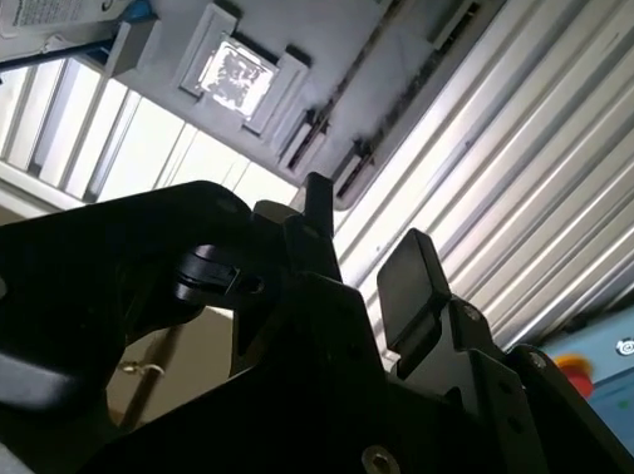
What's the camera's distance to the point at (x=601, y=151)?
318 mm
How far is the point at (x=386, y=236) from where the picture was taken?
360 mm
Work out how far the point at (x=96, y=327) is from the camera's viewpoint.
70 mm
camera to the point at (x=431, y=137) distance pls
322 mm
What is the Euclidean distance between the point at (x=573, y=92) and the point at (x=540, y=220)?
90 mm
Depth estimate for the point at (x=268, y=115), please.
306 mm
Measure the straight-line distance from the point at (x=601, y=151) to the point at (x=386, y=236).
156 mm
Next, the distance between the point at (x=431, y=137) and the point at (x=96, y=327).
285 mm
